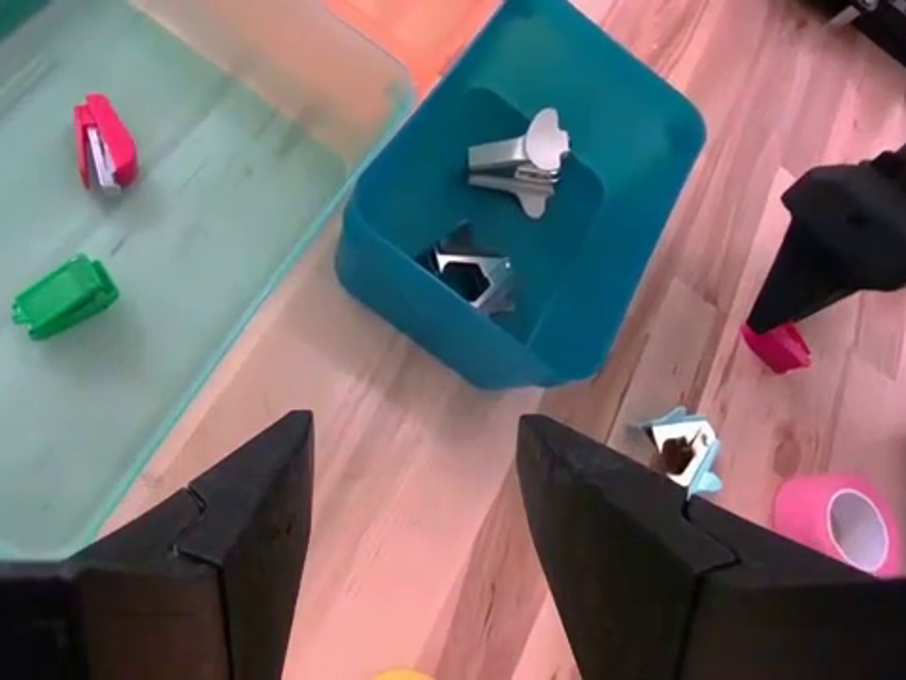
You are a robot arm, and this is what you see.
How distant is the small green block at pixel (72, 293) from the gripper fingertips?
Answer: About 18.7cm straight-line.
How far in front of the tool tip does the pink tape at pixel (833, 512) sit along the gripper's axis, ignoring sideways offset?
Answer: 18.4cm along the approach axis.
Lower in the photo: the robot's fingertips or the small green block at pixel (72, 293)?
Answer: In the photo, the robot's fingertips appear lower than the small green block at pixel (72, 293).
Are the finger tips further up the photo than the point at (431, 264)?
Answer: No.
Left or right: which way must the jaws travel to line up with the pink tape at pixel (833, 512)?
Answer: Hmm, right.
